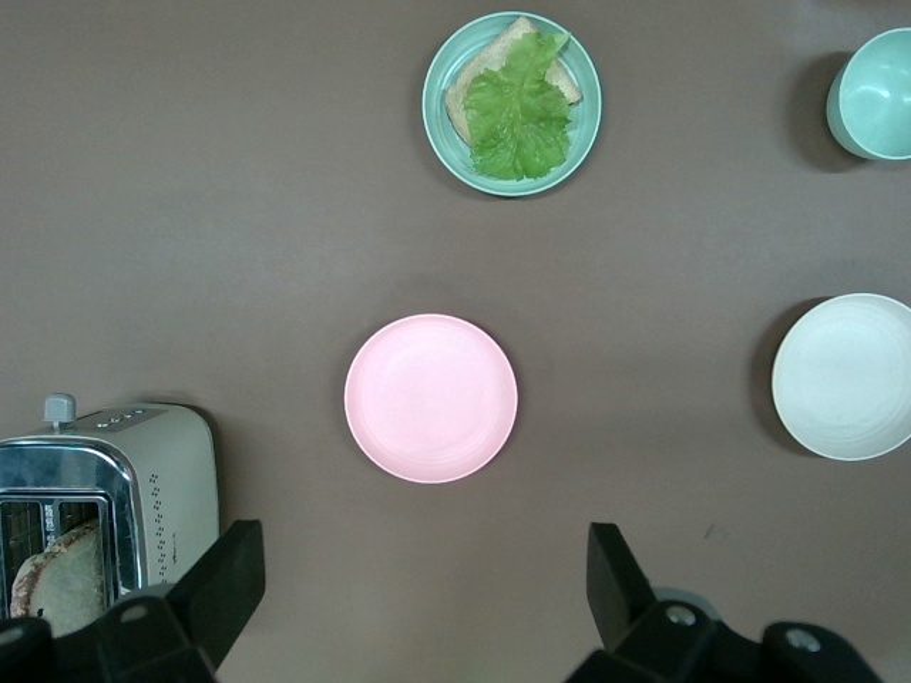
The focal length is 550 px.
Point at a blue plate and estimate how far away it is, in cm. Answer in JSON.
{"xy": [476, 34], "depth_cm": 62.1}
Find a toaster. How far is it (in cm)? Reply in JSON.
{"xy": [128, 470], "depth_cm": 50.7}
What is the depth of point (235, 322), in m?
0.654
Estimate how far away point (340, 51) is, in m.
0.627
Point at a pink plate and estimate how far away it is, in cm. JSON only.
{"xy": [432, 397], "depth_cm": 66.1}
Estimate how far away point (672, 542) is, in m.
0.684
